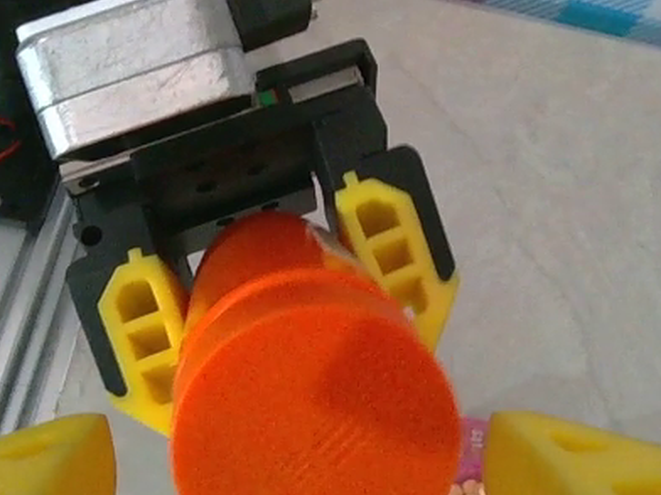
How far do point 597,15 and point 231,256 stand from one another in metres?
0.730

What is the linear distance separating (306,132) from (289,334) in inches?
3.86

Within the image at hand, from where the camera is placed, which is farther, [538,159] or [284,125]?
[538,159]

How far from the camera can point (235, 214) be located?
8.56 inches

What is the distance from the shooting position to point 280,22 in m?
0.132

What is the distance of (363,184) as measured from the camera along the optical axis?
0.591 ft

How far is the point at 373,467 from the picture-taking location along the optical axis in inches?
4.31

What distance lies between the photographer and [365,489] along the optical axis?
4.33 inches

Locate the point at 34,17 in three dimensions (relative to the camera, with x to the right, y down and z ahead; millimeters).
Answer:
(-172, -133, 366)

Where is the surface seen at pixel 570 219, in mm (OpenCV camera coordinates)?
(196, -23, 552)

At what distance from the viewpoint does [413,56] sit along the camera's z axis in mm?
606

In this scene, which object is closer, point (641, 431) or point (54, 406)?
point (54, 406)

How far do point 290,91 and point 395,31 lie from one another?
46.3cm

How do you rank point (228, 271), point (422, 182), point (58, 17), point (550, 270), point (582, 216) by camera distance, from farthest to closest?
point (582, 216) > point (550, 270) > point (422, 182) > point (228, 271) > point (58, 17)

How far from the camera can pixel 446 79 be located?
60.1 centimetres

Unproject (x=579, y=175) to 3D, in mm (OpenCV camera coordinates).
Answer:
(214, -62, 579)

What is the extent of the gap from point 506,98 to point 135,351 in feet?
1.669

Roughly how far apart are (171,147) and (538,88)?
1.706ft

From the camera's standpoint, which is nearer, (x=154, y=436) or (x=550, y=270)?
(x=154, y=436)

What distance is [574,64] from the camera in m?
0.653

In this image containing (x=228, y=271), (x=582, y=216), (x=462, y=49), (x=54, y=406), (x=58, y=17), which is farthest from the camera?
(x=462, y=49)

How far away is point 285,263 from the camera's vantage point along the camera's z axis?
0.132m

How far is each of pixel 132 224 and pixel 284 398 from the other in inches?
3.53
